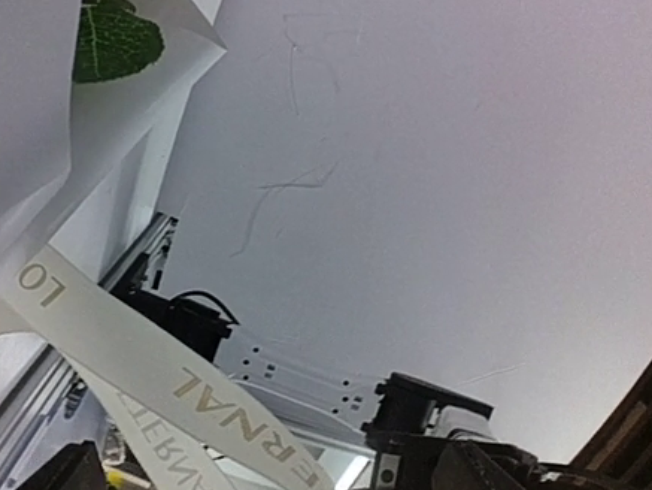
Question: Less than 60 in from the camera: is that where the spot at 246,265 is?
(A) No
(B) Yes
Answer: (B)

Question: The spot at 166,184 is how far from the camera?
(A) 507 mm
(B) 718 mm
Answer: (B)

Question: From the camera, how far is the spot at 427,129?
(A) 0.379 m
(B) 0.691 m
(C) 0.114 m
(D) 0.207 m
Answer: (B)

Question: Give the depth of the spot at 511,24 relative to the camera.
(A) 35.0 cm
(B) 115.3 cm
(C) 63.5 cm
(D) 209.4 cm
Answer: (C)

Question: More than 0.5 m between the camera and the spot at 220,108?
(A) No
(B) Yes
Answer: (B)

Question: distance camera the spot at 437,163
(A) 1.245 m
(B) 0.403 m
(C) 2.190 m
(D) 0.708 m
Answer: (D)

